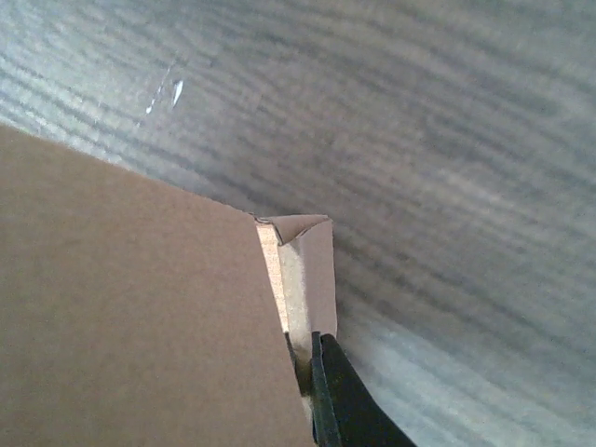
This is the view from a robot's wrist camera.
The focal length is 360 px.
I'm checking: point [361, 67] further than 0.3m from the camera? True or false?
False
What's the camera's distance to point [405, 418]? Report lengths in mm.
Roughly 142mm.
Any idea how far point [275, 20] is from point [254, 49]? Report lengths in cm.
Close to 1.6cm.
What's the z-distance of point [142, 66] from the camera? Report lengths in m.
Around 0.182m.
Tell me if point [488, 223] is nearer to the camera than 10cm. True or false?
False
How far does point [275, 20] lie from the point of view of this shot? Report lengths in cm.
16.5cm, roughly.
